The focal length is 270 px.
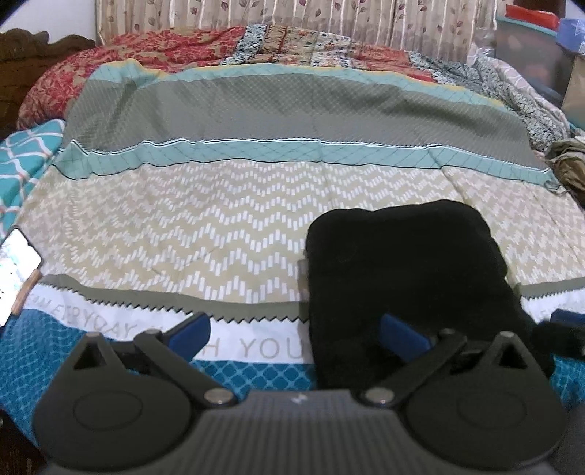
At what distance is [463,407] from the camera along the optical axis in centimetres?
5.0

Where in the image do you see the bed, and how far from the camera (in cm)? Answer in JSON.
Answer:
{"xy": [219, 227], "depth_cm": 30.7}

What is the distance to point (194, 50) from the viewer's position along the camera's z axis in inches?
27.91

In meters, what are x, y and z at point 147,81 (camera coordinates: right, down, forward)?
(-0.419, -0.465, 0.553)

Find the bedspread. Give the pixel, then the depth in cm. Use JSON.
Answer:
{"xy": [183, 234], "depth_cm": 29.8}

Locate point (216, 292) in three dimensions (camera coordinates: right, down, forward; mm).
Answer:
(-80, 40, 250)

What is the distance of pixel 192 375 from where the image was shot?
0.220ft

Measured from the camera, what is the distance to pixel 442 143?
0.50 m

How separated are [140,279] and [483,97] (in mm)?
962

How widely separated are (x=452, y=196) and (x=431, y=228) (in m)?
0.23

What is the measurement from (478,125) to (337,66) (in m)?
0.43

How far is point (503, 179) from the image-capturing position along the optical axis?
433 mm

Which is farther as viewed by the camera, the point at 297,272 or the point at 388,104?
the point at 388,104

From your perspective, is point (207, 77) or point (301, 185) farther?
point (207, 77)

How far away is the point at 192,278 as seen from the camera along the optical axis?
0.26 meters

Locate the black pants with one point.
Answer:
[402, 278]

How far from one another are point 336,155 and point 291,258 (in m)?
0.26

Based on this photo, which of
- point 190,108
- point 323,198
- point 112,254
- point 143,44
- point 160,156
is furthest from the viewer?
point 143,44

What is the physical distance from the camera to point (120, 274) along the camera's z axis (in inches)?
9.98

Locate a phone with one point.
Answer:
[17, 263]

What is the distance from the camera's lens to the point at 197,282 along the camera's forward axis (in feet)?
0.84
